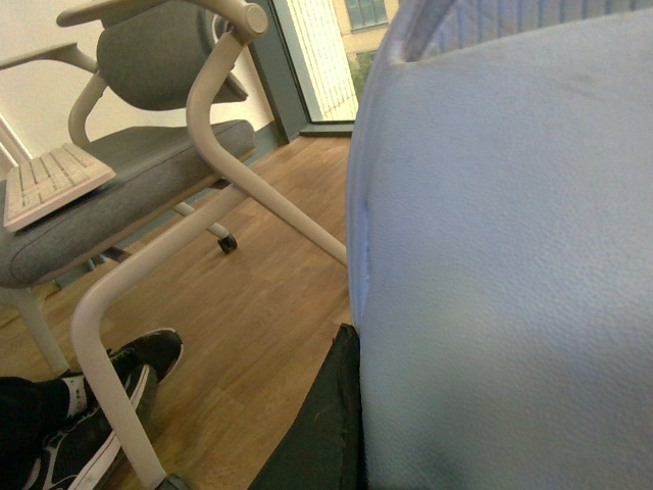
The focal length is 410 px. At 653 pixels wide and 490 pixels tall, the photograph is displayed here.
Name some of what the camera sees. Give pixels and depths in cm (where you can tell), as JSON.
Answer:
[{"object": "pale blue sandal", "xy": [510, 255]}, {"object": "chair", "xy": [153, 173], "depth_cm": 52.8}]

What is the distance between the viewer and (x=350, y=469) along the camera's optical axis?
0.059m

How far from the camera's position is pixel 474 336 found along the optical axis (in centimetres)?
6.4

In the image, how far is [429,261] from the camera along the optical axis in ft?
0.220

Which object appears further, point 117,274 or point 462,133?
point 117,274

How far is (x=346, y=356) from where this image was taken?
7.6cm

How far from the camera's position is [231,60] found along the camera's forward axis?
20.50 inches

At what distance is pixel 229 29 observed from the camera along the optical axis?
1.674 ft

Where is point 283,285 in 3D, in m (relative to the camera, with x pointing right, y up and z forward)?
(-0.099, -0.079, 0.940)

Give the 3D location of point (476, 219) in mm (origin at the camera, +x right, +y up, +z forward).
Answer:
(24, 5, 64)

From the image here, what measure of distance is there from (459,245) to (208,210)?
0.525 m

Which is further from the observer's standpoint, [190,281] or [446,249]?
[190,281]

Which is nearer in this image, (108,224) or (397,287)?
(397,287)

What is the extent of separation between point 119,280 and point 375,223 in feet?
1.640

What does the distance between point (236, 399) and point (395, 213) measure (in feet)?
2.293

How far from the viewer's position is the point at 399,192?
0.072m

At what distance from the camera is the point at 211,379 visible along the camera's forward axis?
0.753 m
